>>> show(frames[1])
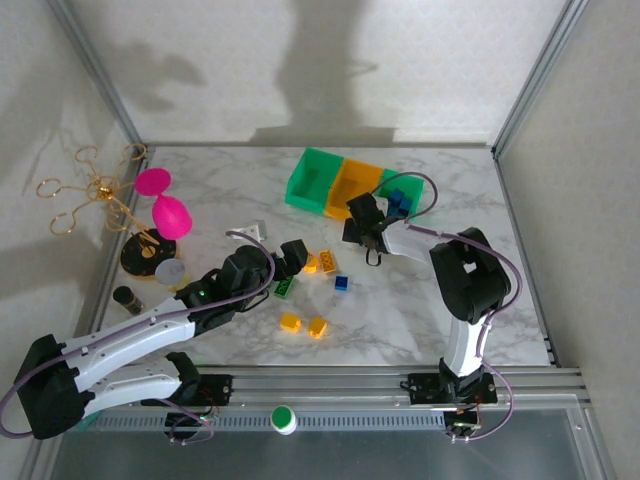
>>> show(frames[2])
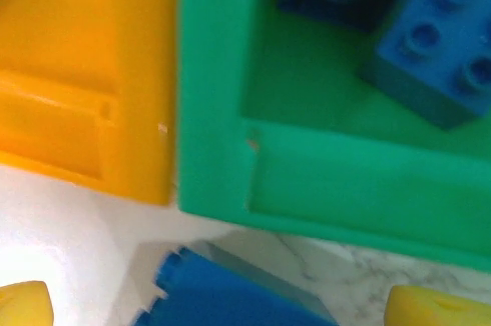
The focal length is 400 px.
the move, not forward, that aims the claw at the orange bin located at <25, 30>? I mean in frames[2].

You'd go 6.6 centimetres to the left and 5.4 centimetres up.

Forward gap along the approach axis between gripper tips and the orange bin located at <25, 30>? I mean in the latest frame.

Roughly 6.7 centimetres.

